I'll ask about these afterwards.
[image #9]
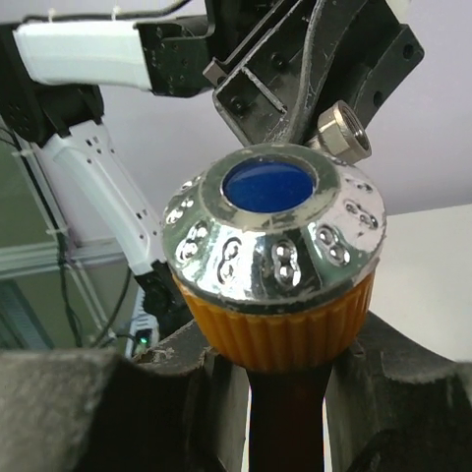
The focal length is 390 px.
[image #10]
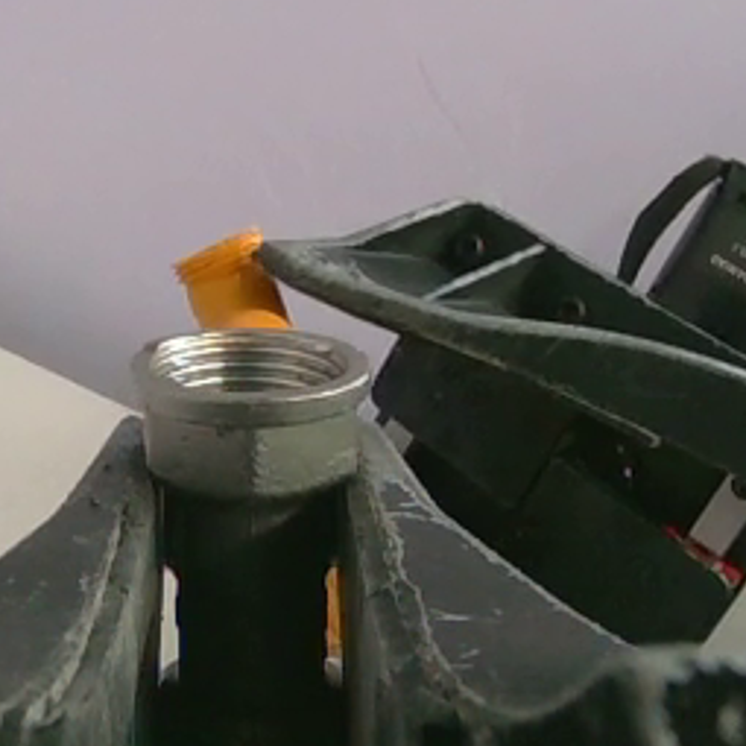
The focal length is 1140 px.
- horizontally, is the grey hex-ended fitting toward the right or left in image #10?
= left
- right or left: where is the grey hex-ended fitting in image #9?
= right
